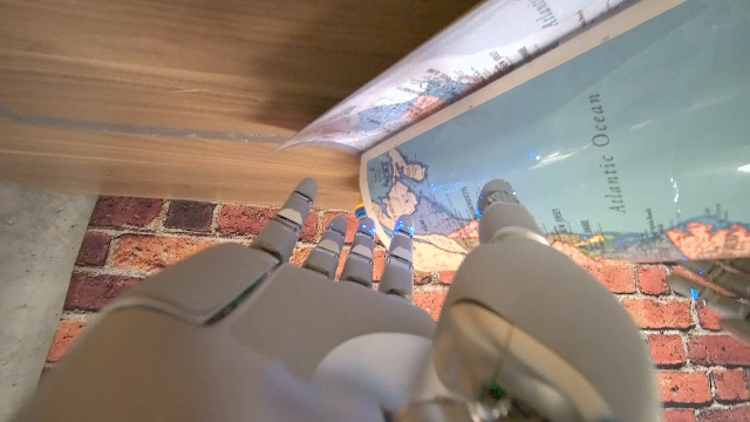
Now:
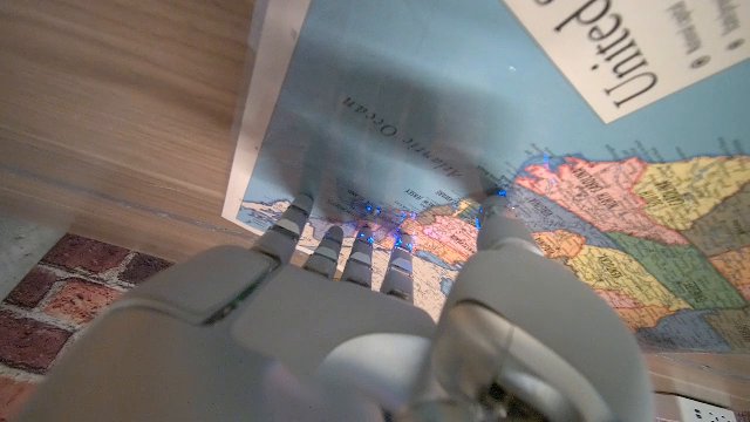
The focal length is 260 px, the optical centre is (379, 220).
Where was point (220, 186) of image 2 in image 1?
[251, 67]
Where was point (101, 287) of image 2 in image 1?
[153, 237]
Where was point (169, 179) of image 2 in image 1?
[192, 76]
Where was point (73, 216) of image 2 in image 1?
[99, 170]
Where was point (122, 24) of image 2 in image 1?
out of view
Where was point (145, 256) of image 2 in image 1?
[180, 201]
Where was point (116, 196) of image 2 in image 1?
[138, 124]
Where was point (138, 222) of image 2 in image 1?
[167, 155]
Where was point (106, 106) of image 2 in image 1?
out of view
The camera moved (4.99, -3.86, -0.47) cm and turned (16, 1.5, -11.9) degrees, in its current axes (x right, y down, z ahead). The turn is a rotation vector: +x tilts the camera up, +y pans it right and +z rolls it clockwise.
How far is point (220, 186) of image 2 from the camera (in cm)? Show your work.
Same point in image 1: (251, 67)
Lens distortion: small, but non-square pixels can throw off triangulation
Depth by eye ≈ 20.9 cm
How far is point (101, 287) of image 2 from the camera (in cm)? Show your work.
Same point in image 1: (153, 237)
Lens distortion: small
Corrected for the turn = (153, 237) rotated by (-16, -1.5, 11.9) degrees = (127, 262)
Shift in x = 127 - 101 = 26 px
Pixels from centre = 127 - 379 = -252 px
Depth = (focal length · move right - pixels from centre · move ahead) / shift = (260 · 4.99 - (-252) · (-0.47)) / 26 = (1297.4 - 118.44) / 26 = 1178.96 / 26 = 45.3 cm
